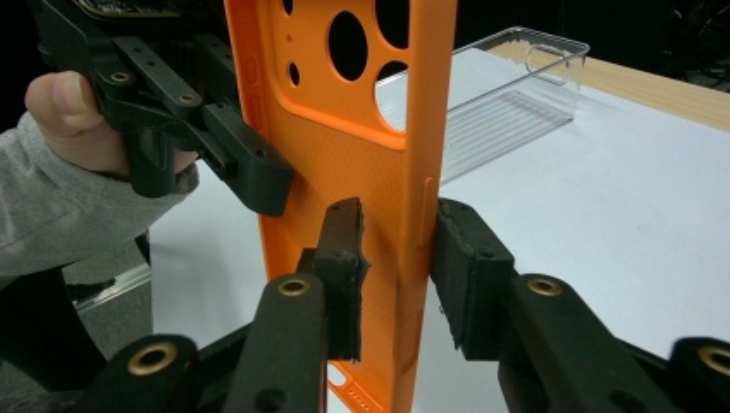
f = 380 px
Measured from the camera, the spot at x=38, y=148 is 199 millimeters away.
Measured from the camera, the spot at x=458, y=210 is 91 millimeters away.
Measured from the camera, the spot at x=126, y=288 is 1323 millimeters away.
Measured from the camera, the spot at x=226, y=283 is 315 millimeters away.
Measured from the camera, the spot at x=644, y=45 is 1284 millimeters away.
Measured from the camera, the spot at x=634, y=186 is 296 millimeters away.
